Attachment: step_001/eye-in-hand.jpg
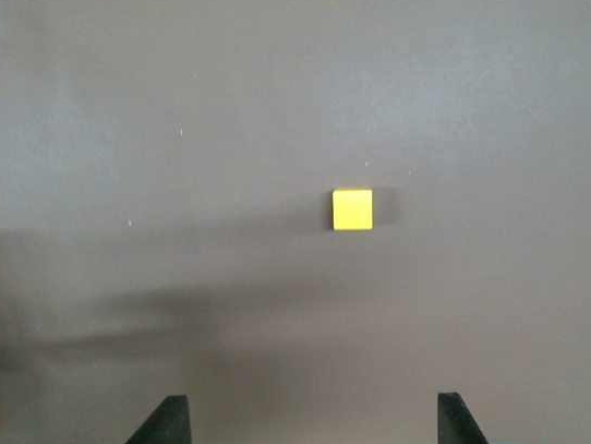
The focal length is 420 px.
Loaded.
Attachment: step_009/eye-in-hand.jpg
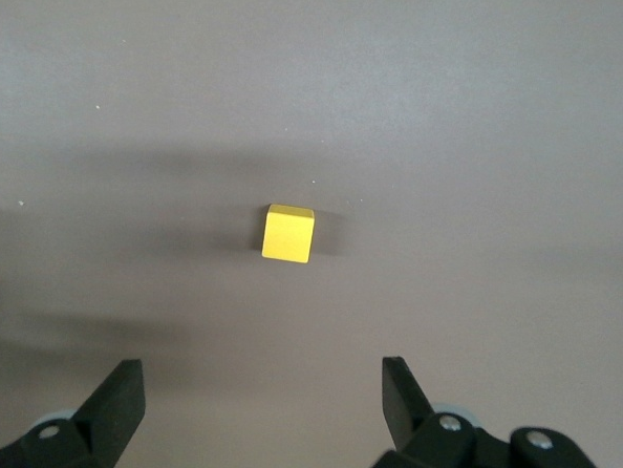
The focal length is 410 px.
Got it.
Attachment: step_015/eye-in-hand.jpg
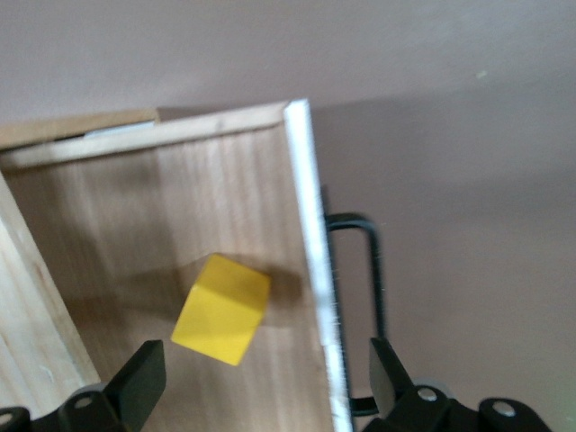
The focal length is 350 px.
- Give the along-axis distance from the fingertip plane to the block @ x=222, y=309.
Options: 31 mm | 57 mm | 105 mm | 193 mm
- 31 mm
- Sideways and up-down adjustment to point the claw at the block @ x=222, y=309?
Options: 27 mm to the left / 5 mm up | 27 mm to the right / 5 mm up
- 27 mm to the left / 5 mm up
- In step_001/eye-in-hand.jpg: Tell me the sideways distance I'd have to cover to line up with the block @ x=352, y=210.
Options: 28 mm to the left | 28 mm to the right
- 28 mm to the right
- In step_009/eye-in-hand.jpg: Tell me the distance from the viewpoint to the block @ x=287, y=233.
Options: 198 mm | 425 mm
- 425 mm
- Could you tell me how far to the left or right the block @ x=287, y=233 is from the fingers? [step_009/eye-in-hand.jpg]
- 11 mm to the right
